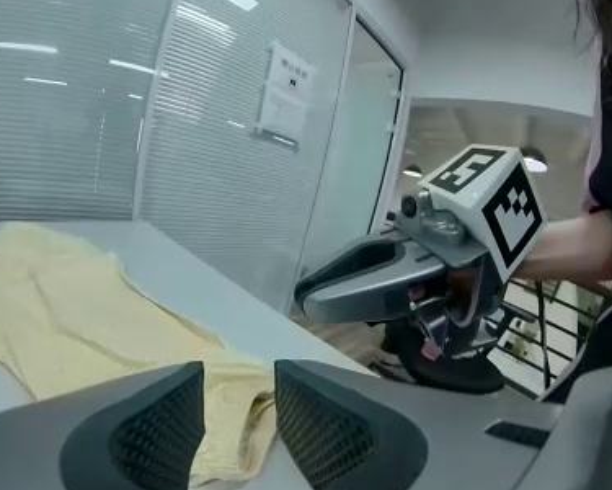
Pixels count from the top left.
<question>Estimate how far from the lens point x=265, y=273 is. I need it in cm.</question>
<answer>~147.2 centimetres</answer>
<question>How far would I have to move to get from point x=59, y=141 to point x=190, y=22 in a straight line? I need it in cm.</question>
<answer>~70.7 centimetres</answer>
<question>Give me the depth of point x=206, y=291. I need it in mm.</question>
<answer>~454 millimetres</answer>
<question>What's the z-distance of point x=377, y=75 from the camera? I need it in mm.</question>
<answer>~1810 millimetres</answer>
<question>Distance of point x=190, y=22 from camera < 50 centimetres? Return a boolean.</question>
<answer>false</answer>
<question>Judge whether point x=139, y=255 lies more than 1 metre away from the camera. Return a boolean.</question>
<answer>false</answer>
